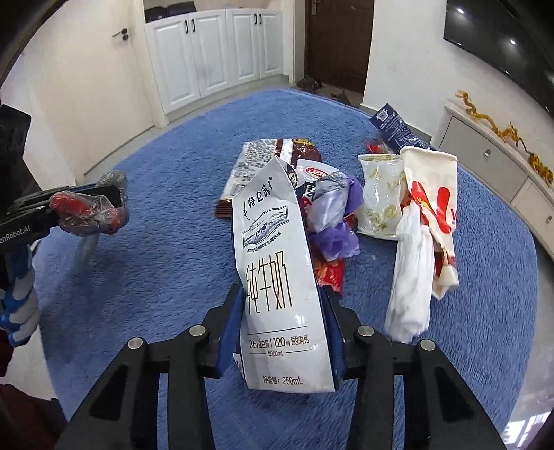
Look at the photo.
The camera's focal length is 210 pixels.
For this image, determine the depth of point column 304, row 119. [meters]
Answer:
0.292 meters from the camera.
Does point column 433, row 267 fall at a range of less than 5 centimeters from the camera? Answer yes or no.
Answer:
No.
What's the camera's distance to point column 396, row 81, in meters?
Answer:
It's 1.005 meters away.
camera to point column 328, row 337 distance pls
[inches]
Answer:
Somewhere near 3.4 inches.
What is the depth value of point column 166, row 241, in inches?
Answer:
6.7 inches.
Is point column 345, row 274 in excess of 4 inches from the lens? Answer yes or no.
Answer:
Yes.
